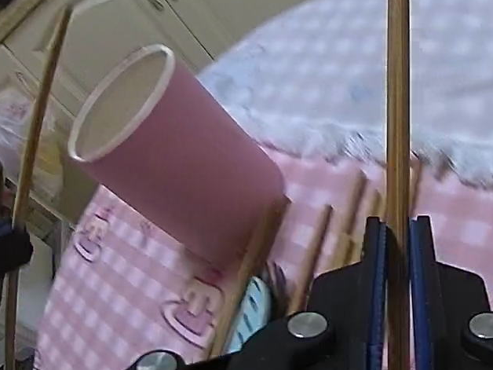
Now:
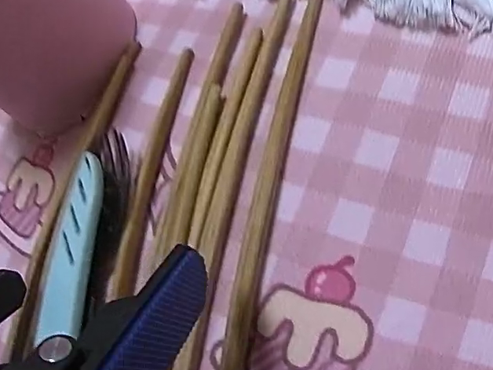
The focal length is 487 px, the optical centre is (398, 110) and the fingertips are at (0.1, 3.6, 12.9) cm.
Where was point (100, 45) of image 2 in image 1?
[255, 197]
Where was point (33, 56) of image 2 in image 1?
[207, 206]
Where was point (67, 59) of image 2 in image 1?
[232, 208]
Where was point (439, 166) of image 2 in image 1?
out of view
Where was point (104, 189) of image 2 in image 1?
[271, 303]
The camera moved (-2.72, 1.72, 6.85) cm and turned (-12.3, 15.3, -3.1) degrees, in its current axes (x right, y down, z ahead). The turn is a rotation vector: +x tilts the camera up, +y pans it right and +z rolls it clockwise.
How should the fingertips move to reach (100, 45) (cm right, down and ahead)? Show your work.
Match in image 1: (255, 197)
Lens distortion: too large to triangulate
Estimated depth ≈ 17.3 cm
Right of the camera ≈ -12.4 cm
Down from the camera ≈ -2.7 cm
Offset = (right, down, depth) - fingertips = (-12.4, -2.7, 17.3) - (0.1, 3.6, 12.9) = (-12.5, -6.3, 4.4) cm
Between the fingers? no
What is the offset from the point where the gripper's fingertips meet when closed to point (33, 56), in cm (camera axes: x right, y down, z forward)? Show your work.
Match in image 1: (207, 206)
Lens distortion: too large to triangulate
Estimated depth ≈ 14.5 cm
Right of the camera ≈ -13.8 cm
Down from the camera ≈ -2.0 cm
Offset = (right, down, depth) - fingertips = (-13.8, -2.0, 14.5) - (0.1, 3.6, 12.9) = (-13.9, -5.6, 1.6) cm
Between the fingers? no
